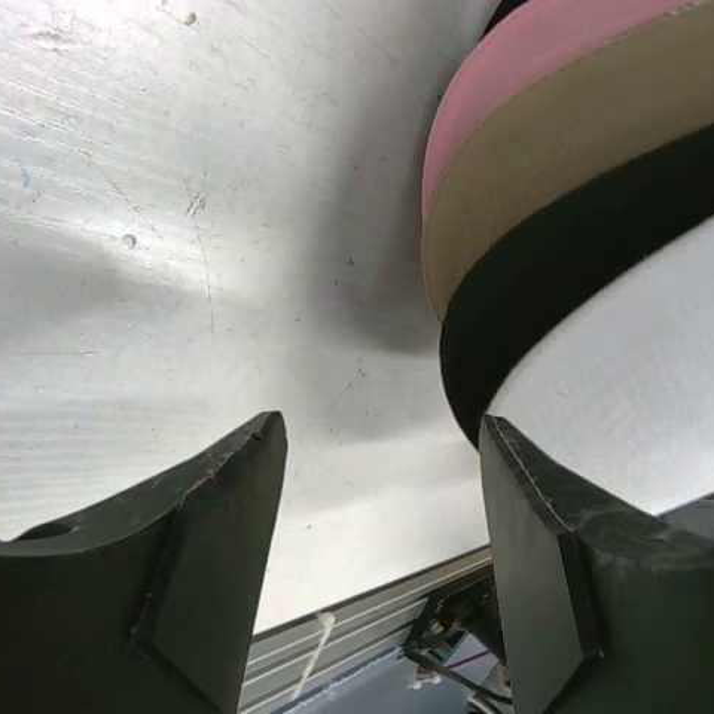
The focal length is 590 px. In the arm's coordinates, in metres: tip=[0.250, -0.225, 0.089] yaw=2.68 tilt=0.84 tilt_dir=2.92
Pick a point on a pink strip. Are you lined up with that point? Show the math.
Pink strip: at (543, 33)
Going straight down, the gripper lands at: (225, 317)
Gap right in the picture ≈ 0.090 m
Gap up in the picture ≈ 0.074 m
Picture right, in the arm's axes = (cos(yaw), sin(yaw)) = (cos(2.68), sin(2.68)) = (-0.895, 0.445)
Picture up, in the arm's axes = (-sin(yaw), cos(yaw)) = (-0.445, -0.895)
Move = gap right × picture right + gap up × picture up = 0.090 × (-0.895, 0.445) + 0.074 × (-0.445, -0.895) = (-0.113, -0.026) m
Target = tip + move = (0.250, -0.225) + (-0.113, -0.026) = (0.137, -0.251) m
Distance to move = √((-0.113)² + (-0.026)²) = 0.116 m
Lined up (within 0.02 m)? 0.116 ≥ 0.02, so no
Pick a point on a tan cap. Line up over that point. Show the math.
Tan cap: at (692, 67)
Going straight down, the gripper lands at: (225, 317)
Gap right in the picture ≈ 0.086 m
Gap up in the picture ≈ 0.073 m
Picture right, in the arm's axes = (cos(yaw), sin(yaw)) = (cos(2.68), sin(2.68)) = (-0.895, 0.445)
Picture up, in the arm's axes = (-sin(yaw), cos(yaw)) = (-0.445, -0.895)
Move = gap right × picture right + gap up × picture up = 0.086 × (-0.895, 0.445) + 0.073 × (-0.445, -0.895) = (-0.109, -0.027) m
Target = tip + move = (0.250, -0.225) + (-0.109, -0.027) = (0.141, -0.252) m
Distance to move = √((-0.109)² + (-0.027)²) = 0.112 m
Lined up already (within 0.02 m)? 0.112 ≥ 0.02, so no
